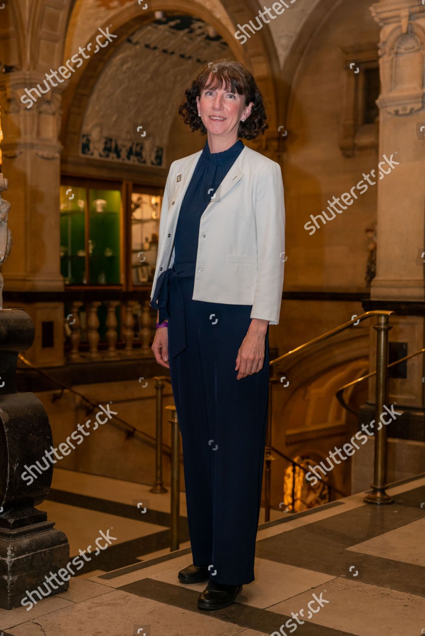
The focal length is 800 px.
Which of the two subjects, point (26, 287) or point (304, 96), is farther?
point (304, 96)

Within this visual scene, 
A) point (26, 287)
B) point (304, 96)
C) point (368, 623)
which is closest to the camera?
point (368, 623)

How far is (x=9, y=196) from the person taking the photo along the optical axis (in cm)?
1021

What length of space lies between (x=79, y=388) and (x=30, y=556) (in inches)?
302

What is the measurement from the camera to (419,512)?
14.7ft

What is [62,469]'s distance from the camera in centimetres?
847

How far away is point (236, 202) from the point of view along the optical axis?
2.78 meters

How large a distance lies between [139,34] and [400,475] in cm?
875

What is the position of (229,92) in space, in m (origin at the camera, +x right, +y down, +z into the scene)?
(0.06, -0.79, 2.79)

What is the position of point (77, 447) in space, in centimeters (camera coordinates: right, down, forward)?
(-174, 166, 1022)

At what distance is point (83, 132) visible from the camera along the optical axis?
13195 millimetres

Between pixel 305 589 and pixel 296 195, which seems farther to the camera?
pixel 296 195

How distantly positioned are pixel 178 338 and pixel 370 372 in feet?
15.1

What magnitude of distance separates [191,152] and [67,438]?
6.40 meters

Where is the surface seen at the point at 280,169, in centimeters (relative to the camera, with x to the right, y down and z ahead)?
(23, -51, 274)

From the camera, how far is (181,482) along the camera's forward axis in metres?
9.67

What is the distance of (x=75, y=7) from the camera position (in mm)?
11305

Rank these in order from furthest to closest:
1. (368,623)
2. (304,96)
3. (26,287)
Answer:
(304,96), (26,287), (368,623)

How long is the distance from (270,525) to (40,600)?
1.47m

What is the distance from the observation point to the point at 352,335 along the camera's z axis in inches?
454

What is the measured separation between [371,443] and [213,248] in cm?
432

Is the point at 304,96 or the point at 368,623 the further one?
the point at 304,96

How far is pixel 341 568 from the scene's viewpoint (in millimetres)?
3422
